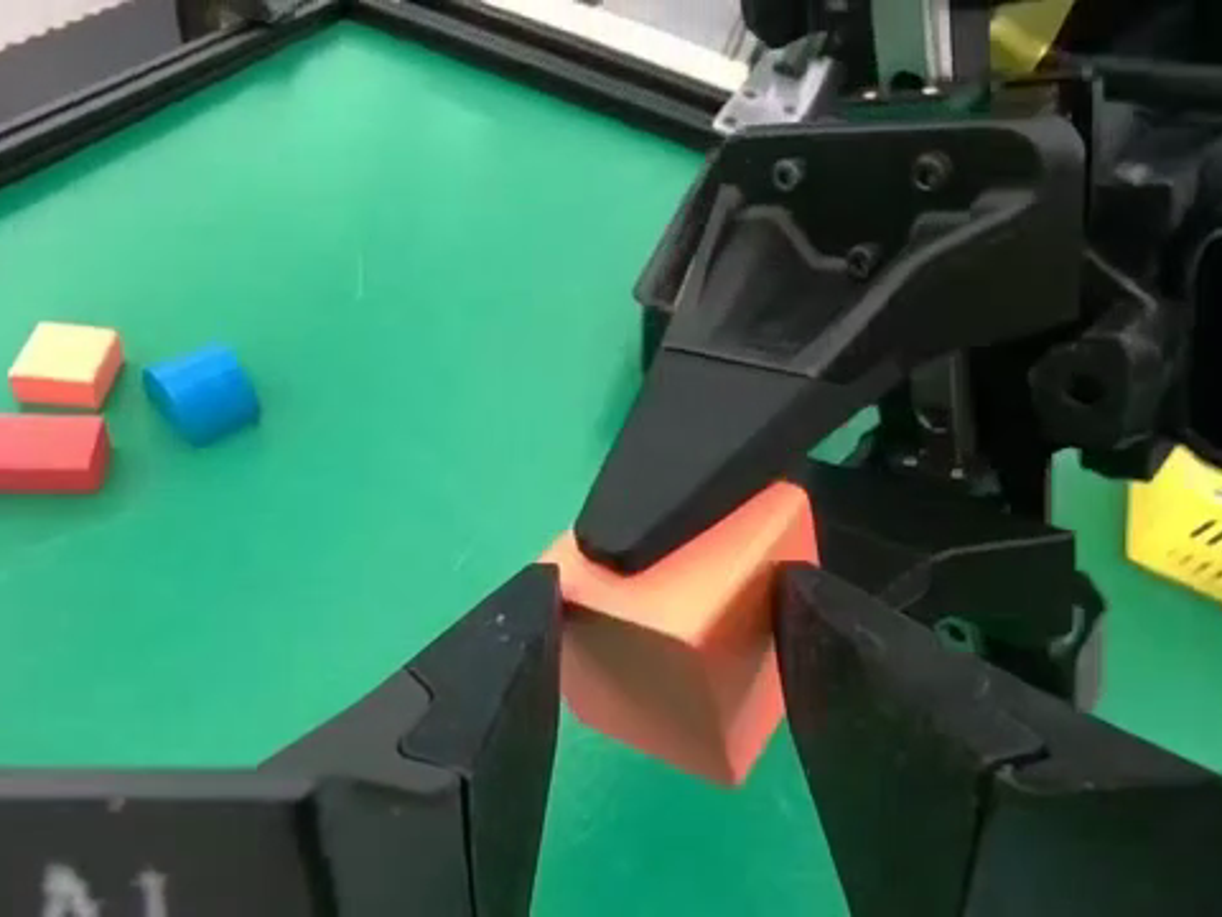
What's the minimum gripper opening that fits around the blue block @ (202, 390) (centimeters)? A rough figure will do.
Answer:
3 centimeters
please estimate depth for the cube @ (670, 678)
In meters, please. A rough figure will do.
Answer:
0.10 meters
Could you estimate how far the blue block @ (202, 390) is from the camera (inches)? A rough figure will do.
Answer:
12 inches
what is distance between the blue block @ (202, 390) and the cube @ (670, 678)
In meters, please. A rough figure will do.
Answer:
0.27 meters
